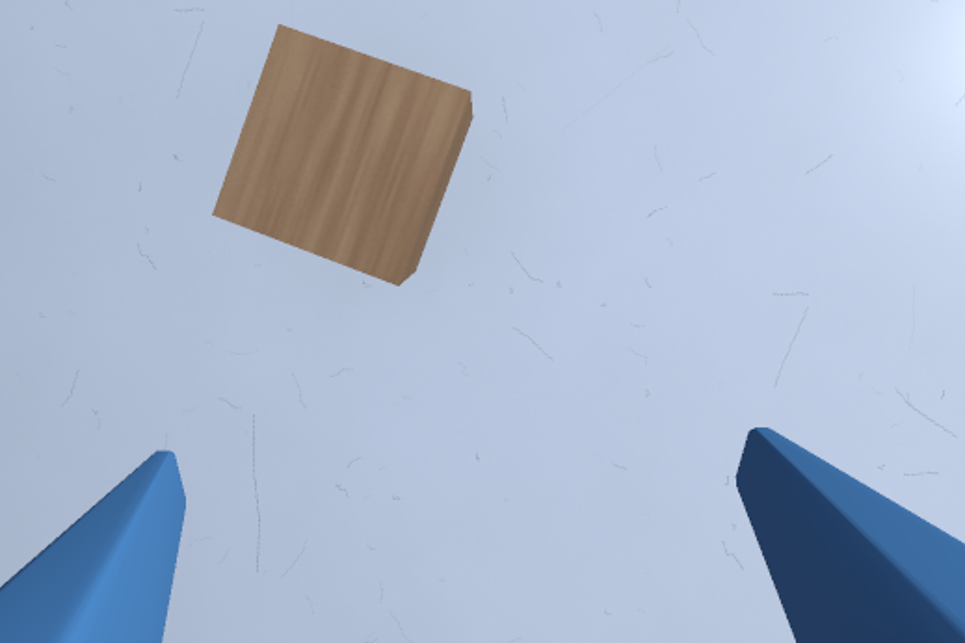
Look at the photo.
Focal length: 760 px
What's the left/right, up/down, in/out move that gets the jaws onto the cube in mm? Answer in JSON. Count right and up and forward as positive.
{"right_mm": -20, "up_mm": 25, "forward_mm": 68}
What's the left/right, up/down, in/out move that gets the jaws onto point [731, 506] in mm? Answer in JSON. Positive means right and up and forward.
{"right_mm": 82, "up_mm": -73, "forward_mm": 51}
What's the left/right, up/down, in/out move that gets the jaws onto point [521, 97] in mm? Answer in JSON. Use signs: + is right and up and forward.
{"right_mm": 27, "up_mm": 22, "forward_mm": 112}
